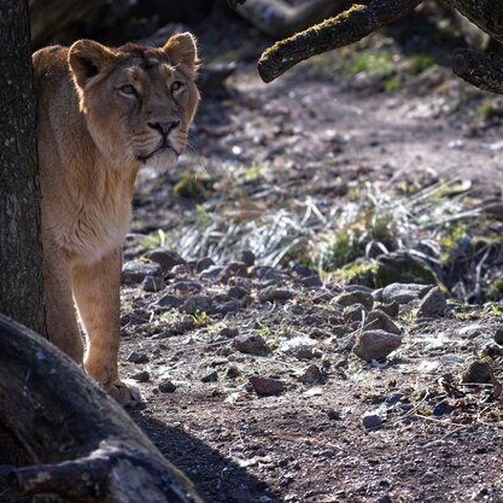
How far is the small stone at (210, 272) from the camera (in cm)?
1587.1
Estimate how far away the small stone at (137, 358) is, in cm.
1278.1
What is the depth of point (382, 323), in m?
12.742
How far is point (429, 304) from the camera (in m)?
13.523
